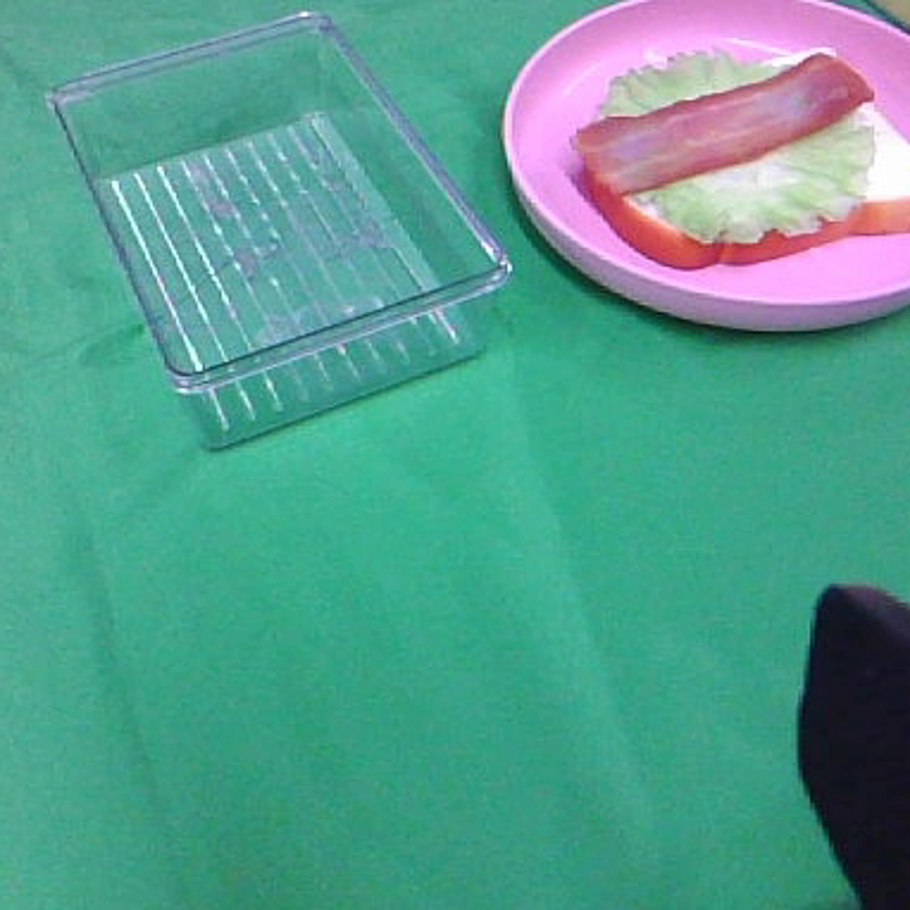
**For alignment with the plate at [861, 277], what lateral step should the arm take? Tell me briefly.**
Maybe 21 centimetres to the right.

**what's the forward distance to the plate at [861, 277] from the fingertips along the tool axis
Tell me briefly.**
36 centimetres ahead.

